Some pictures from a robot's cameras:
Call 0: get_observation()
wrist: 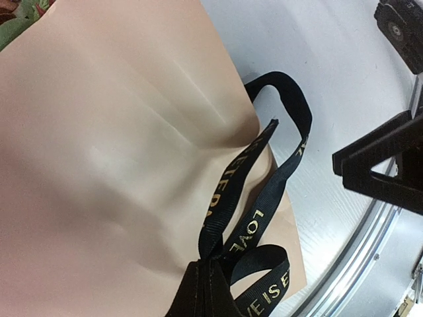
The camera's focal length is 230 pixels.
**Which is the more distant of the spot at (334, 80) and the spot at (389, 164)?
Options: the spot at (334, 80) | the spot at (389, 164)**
the spot at (389, 164)

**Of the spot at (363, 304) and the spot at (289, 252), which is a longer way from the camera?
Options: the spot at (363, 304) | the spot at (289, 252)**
the spot at (363, 304)

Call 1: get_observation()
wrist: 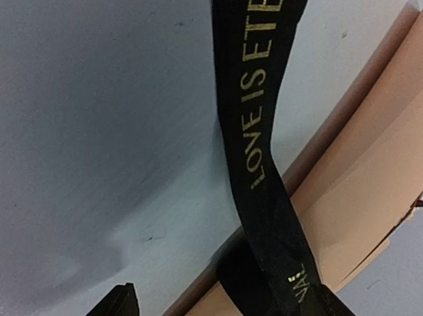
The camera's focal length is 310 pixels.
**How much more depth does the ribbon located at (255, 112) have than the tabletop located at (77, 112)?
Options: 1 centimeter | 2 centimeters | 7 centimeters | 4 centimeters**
4 centimeters

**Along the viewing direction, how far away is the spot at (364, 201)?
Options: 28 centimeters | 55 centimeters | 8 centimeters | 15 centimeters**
15 centimeters

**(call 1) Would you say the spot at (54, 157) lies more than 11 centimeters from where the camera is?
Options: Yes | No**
No

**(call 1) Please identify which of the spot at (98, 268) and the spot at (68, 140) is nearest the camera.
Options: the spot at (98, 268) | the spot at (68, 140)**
the spot at (68, 140)

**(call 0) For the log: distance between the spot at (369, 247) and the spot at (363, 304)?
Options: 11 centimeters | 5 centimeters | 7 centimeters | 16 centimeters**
16 centimeters

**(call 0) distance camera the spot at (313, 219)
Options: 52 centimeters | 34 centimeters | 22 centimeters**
22 centimeters

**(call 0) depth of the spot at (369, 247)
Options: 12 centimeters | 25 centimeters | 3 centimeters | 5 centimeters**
25 centimeters

